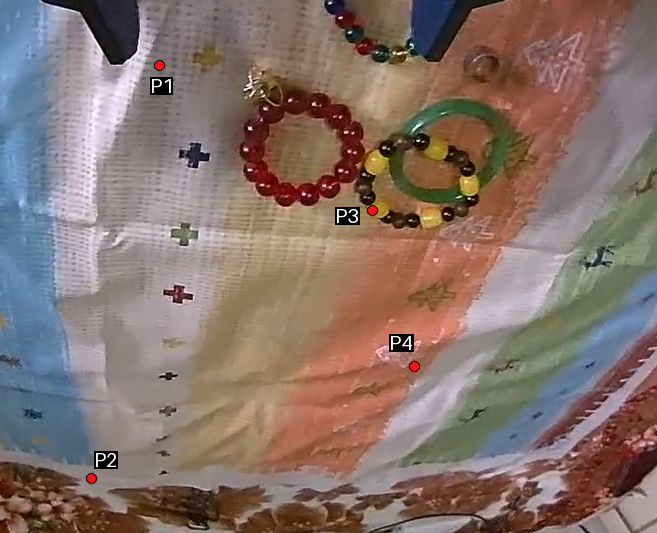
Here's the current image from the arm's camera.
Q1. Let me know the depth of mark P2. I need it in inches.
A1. 23.1

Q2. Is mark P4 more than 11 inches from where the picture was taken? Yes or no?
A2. yes

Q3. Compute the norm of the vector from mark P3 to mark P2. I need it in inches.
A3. 20.3

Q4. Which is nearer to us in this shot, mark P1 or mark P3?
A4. mark P1

